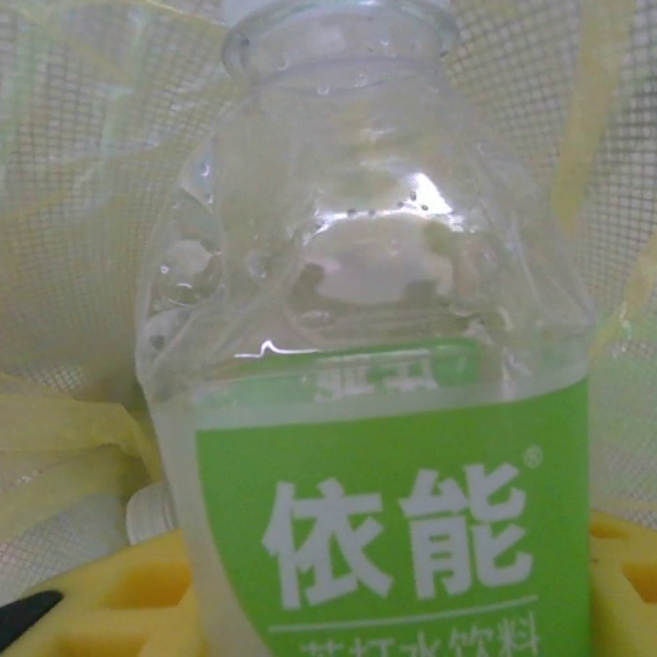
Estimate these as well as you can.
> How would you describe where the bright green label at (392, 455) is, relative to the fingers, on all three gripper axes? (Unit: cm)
left: 0.3 / up: 4.1 / back: 2.9
